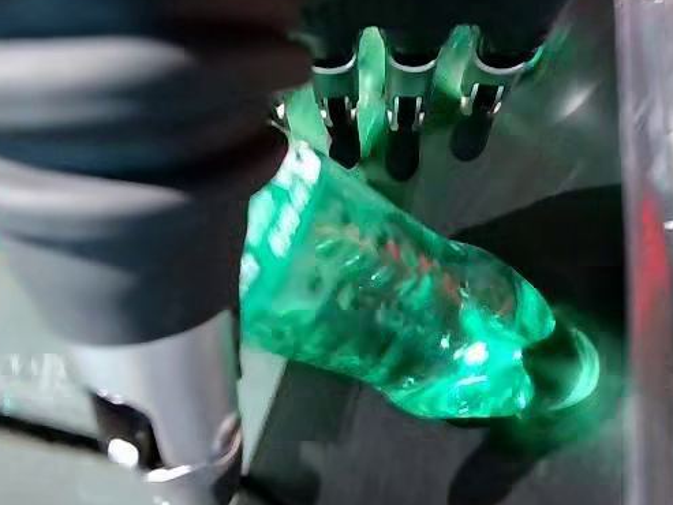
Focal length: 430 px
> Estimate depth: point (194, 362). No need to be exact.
Looks like 3 inches.
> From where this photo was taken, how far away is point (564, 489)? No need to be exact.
Maybe 6 inches.
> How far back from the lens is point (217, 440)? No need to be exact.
It's 3 inches away.
